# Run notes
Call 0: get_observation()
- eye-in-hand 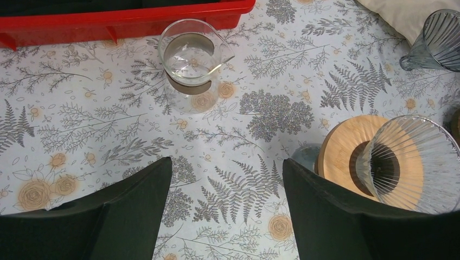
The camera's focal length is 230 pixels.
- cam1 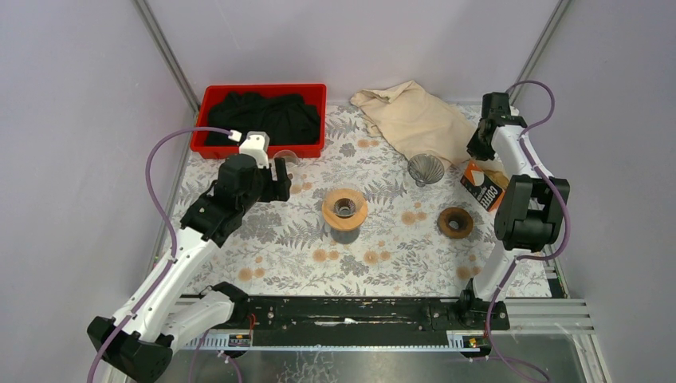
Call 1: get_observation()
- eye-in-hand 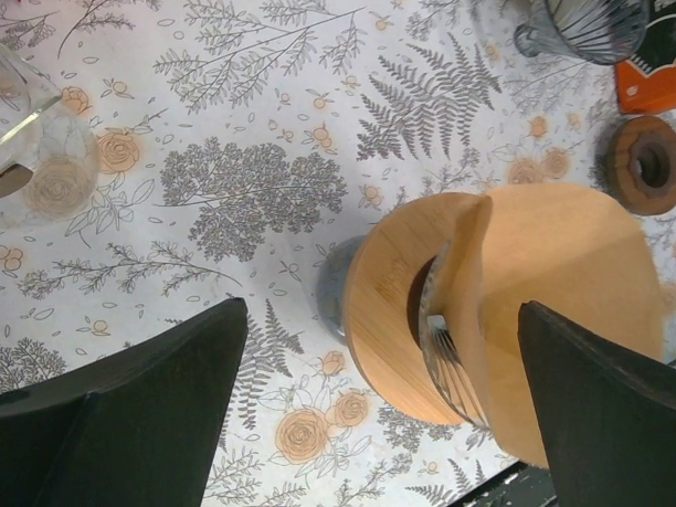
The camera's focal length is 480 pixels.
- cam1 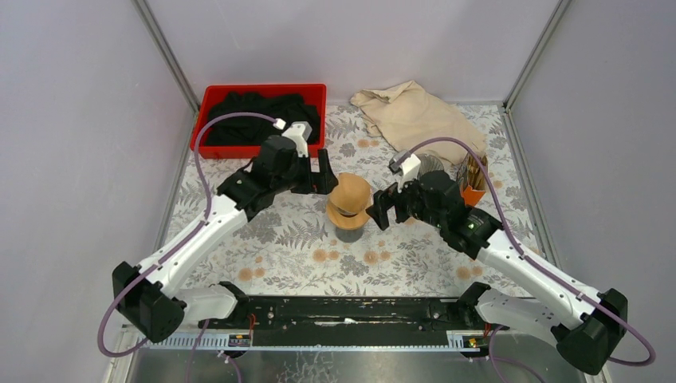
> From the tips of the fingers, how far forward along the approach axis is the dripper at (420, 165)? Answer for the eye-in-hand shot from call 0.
6 cm
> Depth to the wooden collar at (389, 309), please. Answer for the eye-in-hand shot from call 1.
23 cm
